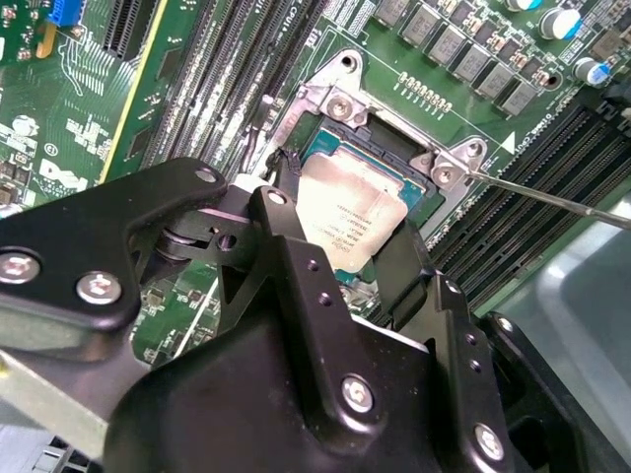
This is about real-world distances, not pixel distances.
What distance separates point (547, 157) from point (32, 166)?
203 millimetres

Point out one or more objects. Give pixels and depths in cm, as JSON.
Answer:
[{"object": "cpu", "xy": [348, 213], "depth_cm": 15.1}, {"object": "open socket", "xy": [335, 100], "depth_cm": 13.3}]

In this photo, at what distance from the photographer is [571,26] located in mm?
115

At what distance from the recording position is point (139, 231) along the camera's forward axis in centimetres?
8.2

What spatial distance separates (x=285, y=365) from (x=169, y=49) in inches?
3.88

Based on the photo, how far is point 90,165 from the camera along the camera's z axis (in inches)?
6.16

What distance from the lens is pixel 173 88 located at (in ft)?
0.444

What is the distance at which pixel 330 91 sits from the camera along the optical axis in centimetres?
13.2

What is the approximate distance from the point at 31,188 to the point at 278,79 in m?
0.116

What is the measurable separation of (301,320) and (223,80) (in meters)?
0.098

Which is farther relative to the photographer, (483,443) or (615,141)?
(615,141)

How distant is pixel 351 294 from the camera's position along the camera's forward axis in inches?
7.14

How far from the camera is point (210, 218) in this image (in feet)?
0.341

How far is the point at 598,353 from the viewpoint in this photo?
0.450ft

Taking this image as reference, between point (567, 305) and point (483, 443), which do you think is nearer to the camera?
point (483, 443)

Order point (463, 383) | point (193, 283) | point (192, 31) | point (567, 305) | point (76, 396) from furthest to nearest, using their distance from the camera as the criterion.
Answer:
point (193, 283) → point (567, 305) → point (192, 31) → point (463, 383) → point (76, 396)

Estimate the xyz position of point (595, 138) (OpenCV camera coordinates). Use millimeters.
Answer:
(101, -34, 138)

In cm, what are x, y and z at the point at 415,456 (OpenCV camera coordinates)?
(1.8, 3.9, 6.8)
